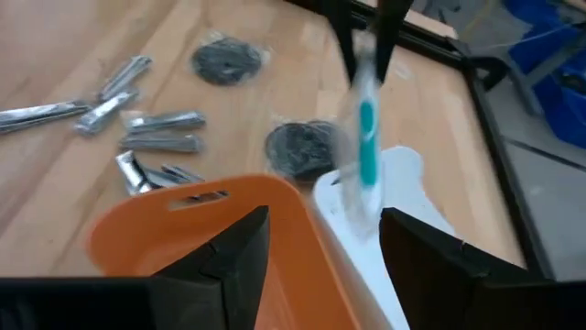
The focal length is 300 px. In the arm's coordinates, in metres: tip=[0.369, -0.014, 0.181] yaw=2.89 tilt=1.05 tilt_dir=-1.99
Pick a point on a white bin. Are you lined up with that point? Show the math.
White bin: pixel (394, 198)
Going straight down, the gripper lands at: (244, 317)
Error right in the picture ≈ 0.138 m
Error up in the picture ≈ 0.114 m
Picture right, in the arm's axes = (cos(yaw), sin(yaw)) = (cos(2.89), sin(2.89)) = (-0.969, 0.249)
Picture up, in the arm's axes = (-sin(yaw), cos(yaw)) = (-0.249, -0.969)
Move = error right * picture right + error up * picture up = 0.138 * (-0.969, 0.249) + 0.114 * (-0.249, -0.969) = (-0.162, -0.076) m
Target = tip + move = (0.369, -0.014) + (-0.162, -0.076) = (0.207, -0.090) m
Length of the move = sqrt((-0.162)^2 + (-0.076)^2) = 0.179 m
Lined up (within 0.02 m)? 0.179 >= 0.02, so no
